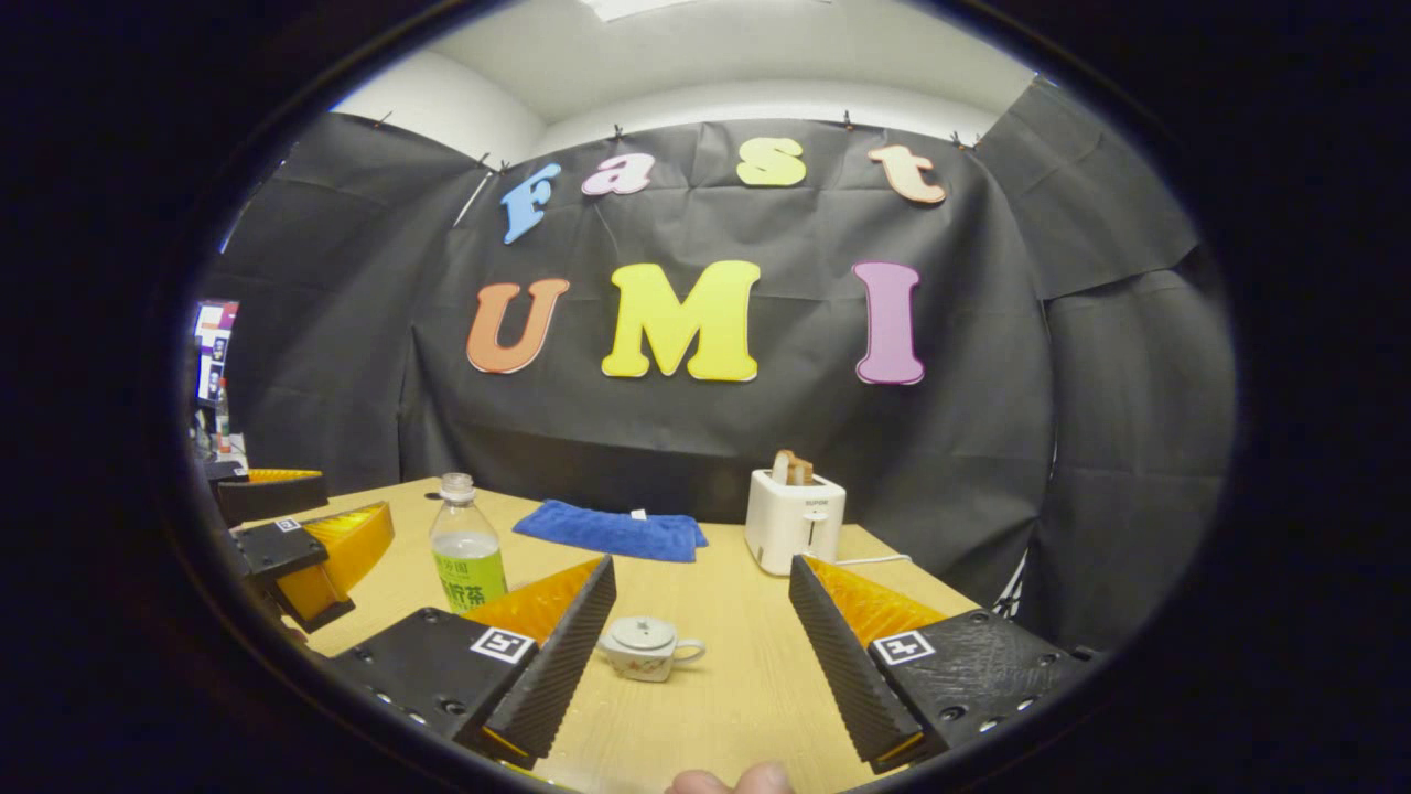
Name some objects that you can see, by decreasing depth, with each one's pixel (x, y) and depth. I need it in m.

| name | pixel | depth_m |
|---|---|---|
| blue letter F | [520, 202] | 0.909 |
| orange letter U | [484, 352] | 0.826 |
| yellow letter M | [715, 308] | 0.764 |
| blue towel | [657, 537] | 0.615 |
| white toaster | [784, 522] | 0.490 |
| white lidded cup | [644, 648] | 0.203 |
| green tea bottle | [464, 544] | 0.199 |

